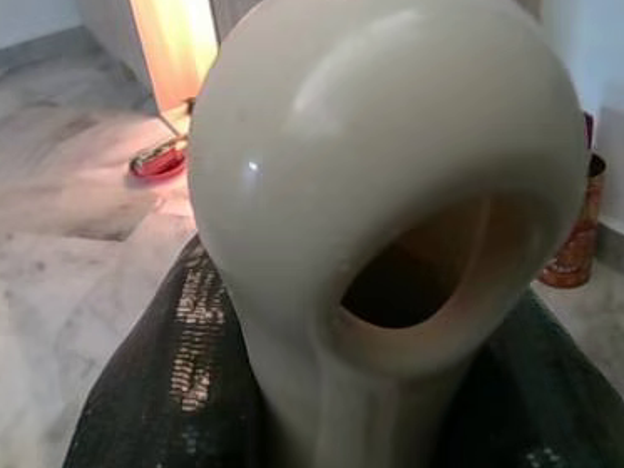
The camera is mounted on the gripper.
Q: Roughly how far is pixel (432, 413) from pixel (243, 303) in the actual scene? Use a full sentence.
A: A string stretched from pixel (432, 413) to pixel (243, 303) would measure 2 centimeters.
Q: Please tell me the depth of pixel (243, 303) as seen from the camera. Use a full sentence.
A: Looking through the camera, pixel (243, 303) is about 6 centimeters away.
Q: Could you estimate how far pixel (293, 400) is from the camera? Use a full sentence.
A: Measured from the camera, pixel (293, 400) is 6 centimeters away.
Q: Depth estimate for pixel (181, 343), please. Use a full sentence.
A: Seen from the camera, pixel (181, 343) lies at a depth of 7 centimeters.
